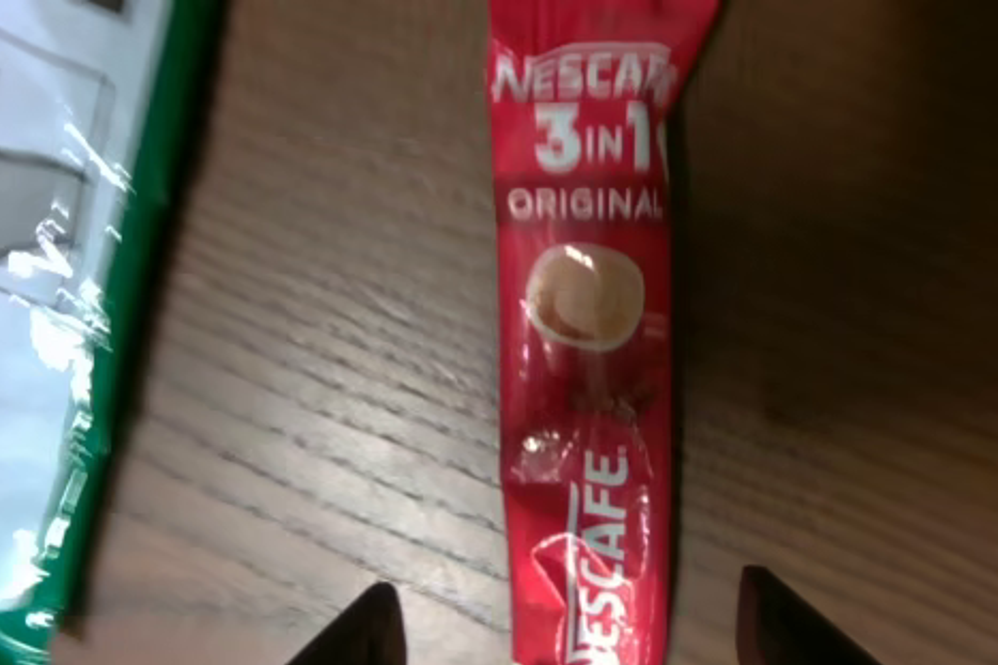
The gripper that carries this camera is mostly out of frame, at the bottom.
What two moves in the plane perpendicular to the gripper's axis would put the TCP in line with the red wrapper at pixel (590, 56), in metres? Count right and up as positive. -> (0.005, 0.072)
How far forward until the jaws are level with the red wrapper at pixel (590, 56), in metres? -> 0.034
